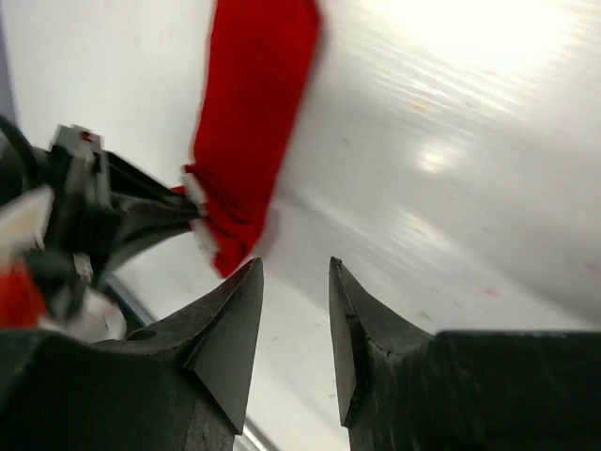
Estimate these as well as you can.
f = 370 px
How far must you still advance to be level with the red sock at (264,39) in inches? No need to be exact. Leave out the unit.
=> 5
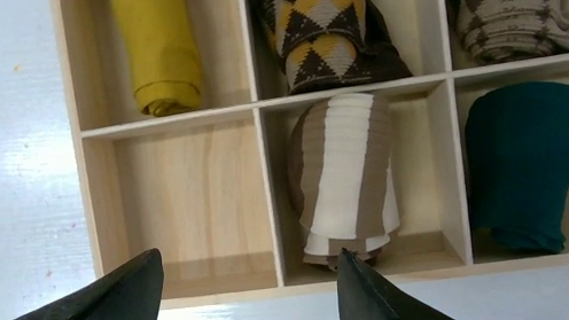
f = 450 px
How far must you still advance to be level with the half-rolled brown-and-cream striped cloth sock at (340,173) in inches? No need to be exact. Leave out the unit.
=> 4
